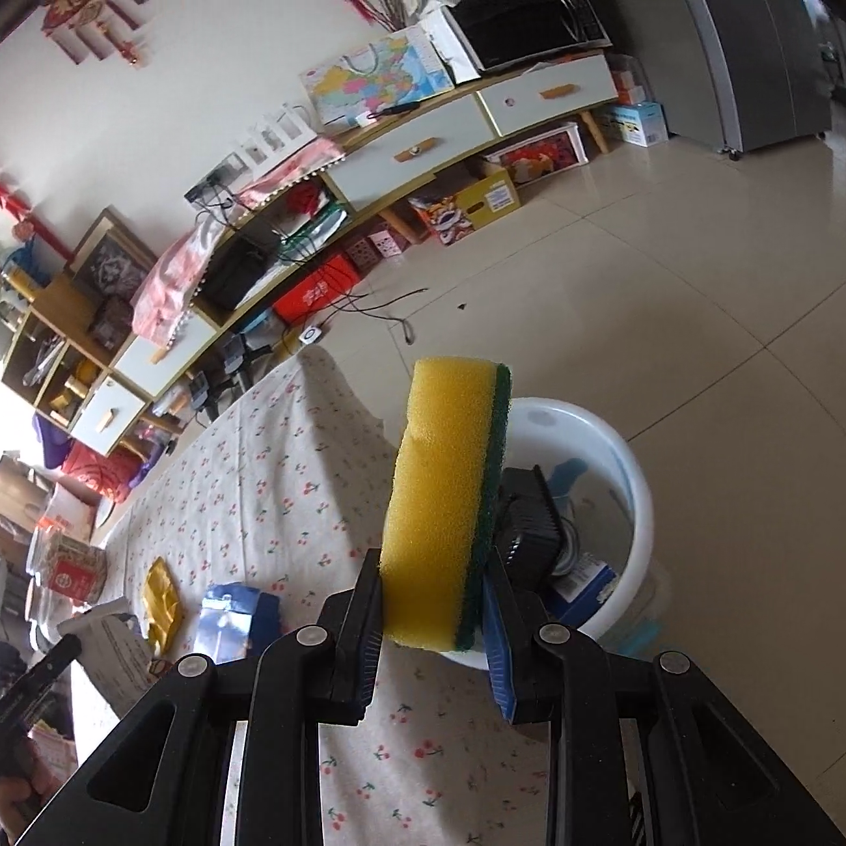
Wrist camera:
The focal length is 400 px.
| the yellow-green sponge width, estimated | 0.03 m |
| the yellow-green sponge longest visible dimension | 0.08 m |
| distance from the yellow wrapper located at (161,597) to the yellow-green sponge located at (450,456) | 0.44 m |
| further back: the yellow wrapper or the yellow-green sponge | The yellow wrapper |
